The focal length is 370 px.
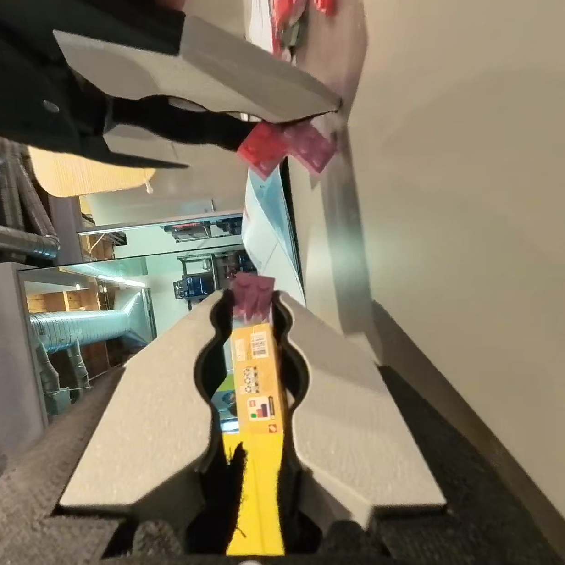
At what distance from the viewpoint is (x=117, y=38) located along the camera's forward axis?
12.7 centimetres

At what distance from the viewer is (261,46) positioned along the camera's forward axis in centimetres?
36.0

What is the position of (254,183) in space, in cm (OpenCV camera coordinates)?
(-2.3, -7.1, 29.0)

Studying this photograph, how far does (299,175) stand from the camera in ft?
0.844

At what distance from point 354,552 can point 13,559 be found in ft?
0.172

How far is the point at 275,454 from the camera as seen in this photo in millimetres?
343

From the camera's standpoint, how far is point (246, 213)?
0.346m

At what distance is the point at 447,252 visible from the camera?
3.72 inches

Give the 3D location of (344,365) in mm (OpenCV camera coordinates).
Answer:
(16, 22, 96)

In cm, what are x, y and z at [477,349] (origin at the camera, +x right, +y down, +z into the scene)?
(4.3, 1.6, 8.4)

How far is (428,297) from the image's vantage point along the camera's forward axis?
10.4cm

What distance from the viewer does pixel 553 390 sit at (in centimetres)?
6.5

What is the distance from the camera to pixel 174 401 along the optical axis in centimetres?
8.0
